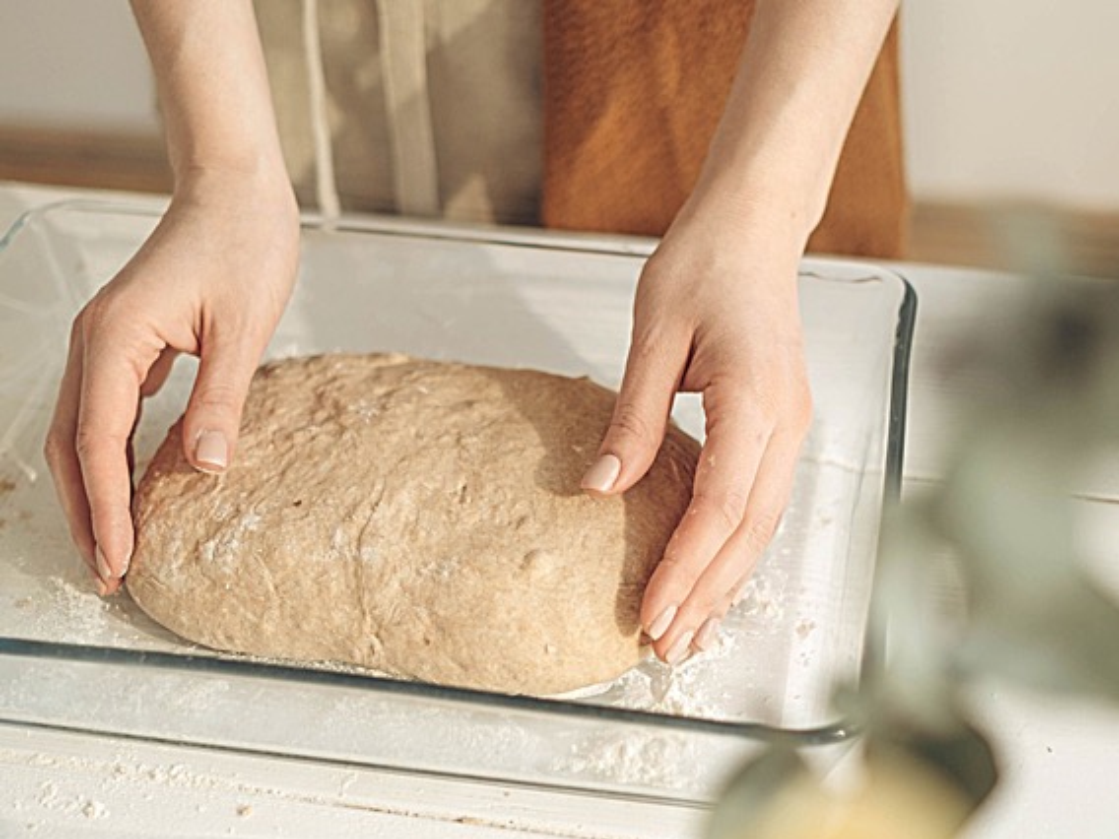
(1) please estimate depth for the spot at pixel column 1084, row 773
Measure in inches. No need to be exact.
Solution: 36 inches.
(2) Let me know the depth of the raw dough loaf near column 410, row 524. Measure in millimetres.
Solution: 941 millimetres.
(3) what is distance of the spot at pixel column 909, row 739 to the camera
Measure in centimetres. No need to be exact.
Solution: 52 centimetres.
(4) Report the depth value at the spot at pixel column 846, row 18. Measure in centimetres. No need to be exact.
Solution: 100 centimetres.
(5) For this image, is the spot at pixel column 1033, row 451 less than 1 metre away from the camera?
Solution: Yes.
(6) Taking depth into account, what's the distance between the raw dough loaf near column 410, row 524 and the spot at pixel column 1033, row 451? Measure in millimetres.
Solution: 476 millimetres.
